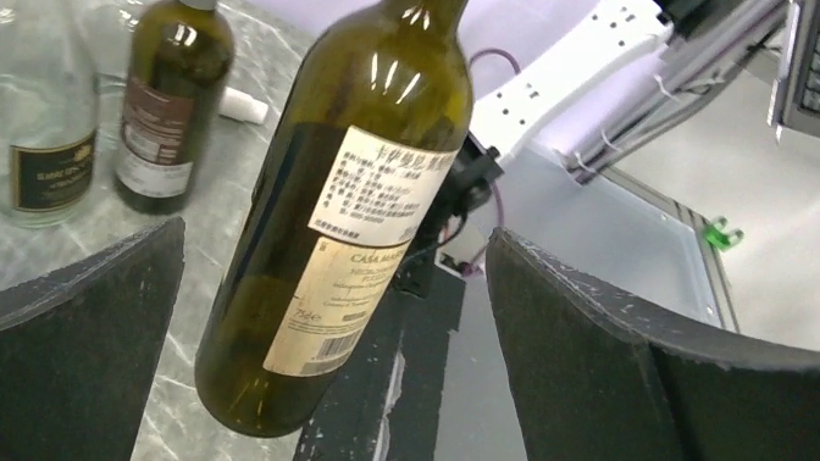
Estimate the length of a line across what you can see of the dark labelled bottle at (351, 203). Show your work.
True size ≈ 6.9 cm
Opposite edges: (264, 160), (413, 234)
Size in pixels = √((413 - 264)² + (234 - 160)²) = 166 px
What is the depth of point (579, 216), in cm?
76.5
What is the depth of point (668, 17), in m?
0.450
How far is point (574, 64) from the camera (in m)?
0.478
